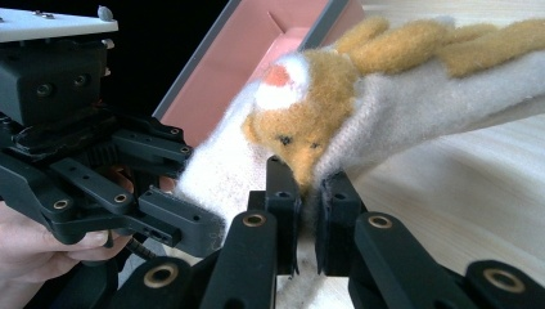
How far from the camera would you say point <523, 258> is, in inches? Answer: 6.5 in.
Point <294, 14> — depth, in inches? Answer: 14.9 in.
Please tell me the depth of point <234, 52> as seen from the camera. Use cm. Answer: 39.4 cm.
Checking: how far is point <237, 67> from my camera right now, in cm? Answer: 40.5 cm.
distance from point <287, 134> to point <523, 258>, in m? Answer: 0.175 m.
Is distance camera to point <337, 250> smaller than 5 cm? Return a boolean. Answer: False
